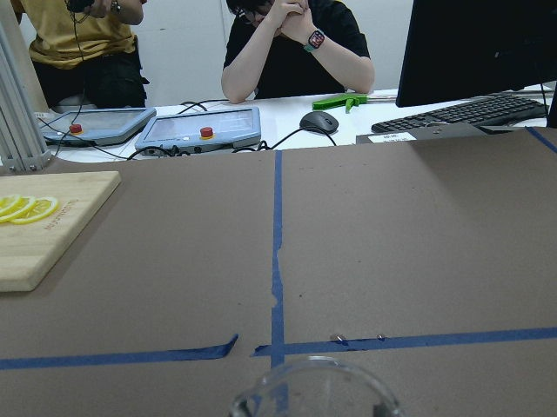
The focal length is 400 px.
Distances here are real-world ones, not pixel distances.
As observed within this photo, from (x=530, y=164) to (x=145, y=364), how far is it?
53.4 centimetres

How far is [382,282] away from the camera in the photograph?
0.37 meters

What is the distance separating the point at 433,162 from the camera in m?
0.57

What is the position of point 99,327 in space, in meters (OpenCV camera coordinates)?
(-0.153, 0.103, 0.342)

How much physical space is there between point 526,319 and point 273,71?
3.651 feet

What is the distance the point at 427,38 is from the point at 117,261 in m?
0.55

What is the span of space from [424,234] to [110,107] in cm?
126.2

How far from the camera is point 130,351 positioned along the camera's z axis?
12.56 inches

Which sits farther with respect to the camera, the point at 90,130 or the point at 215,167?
the point at 90,130

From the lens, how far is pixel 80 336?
336 mm

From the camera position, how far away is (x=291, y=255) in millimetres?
411

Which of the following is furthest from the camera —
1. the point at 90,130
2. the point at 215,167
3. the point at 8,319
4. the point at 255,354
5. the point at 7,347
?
the point at 90,130

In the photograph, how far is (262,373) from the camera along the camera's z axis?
11.54 inches

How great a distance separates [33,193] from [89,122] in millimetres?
634

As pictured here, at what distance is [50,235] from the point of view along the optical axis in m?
0.44

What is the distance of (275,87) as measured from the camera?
1.32m

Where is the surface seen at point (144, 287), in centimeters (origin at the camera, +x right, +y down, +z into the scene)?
(-12.9, 7.7, 38.4)

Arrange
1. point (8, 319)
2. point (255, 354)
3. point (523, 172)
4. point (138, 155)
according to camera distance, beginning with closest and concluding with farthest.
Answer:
point (255, 354) → point (8, 319) → point (523, 172) → point (138, 155)

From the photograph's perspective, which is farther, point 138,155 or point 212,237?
point 138,155

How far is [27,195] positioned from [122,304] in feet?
0.90

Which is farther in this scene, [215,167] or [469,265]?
[215,167]

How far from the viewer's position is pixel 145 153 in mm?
932

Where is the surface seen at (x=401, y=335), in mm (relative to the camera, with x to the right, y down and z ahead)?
(95, 101, 314)
